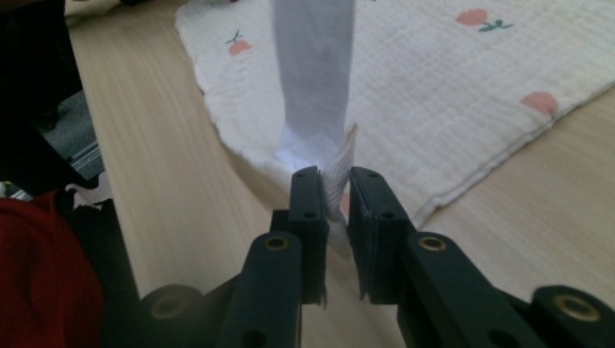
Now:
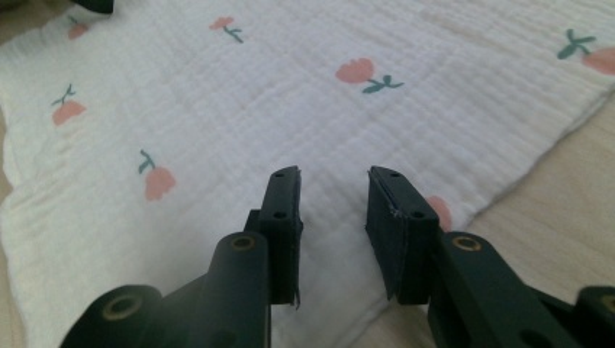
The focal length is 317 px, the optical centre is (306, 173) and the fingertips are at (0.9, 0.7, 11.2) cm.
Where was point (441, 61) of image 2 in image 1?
[546, 9]
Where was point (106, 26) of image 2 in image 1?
out of view
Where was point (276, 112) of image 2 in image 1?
[408, 44]
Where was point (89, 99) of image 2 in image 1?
[254, 40]
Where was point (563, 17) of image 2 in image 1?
out of view
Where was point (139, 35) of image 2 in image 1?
out of view
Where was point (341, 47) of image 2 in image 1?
[459, 1]
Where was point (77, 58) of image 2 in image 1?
[239, 14]
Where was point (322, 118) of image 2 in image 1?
[446, 48]
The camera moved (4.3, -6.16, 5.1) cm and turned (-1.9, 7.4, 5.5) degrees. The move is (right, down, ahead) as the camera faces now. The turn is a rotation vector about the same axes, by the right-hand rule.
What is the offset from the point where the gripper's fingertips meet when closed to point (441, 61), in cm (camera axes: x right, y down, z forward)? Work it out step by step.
Match in image 1: (546, 9)
Lens distortion: small
Corrected for the turn = (546, 9) rotated by (1.9, -7.4, -5.5) degrees = (475, -10)
Parallax in y = -10 − 61 = -71 px
Pixels from centre = -10 − 173 = -183 px
Depth = (focal length × move down − pixels from centre × move ahead) ÷ parallax = (317 × (-6.16) − (-183) × 5.1) ÷ (-71) = (-1952.72 − (-933.3)) ÷ (-71) = -1019.42 ÷ (-71) = 14.4 cm
Right of the camera = (x − centre x) × depth ÷ focal length = (441 − 306) × 14.4 ÷ 317 = 6.1 cm
Down from the camera = (y − centre y) × depth ÷ focal length = (61 − 173) × 14.4 ÷ 317 = -5.1 cm
From the fingertips = (right, down, depth) − fingertips = (6.1, -5.1, 14.4) − (0.9, 0.7, 11.2) = (5.2, -5.8, 3.2) cm
Is that point where the fingertips would close? no
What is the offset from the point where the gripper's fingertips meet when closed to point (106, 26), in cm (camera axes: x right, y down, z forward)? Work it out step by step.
Match in image 1: out of view, so can't triangulate
Estimated depth ≈ 21.0 cm
Right of the camera ≈ -13.5 cm
Down from the camera ≈ -9.9 cm
From the fingertips = (right, down, depth) − fingertips = (-13.5, -9.9, 21.0) − (0.9, 0.7, 11.2) = (-14.4, -10.6, 9.8) cm
Is that point where the fingertips would close? no
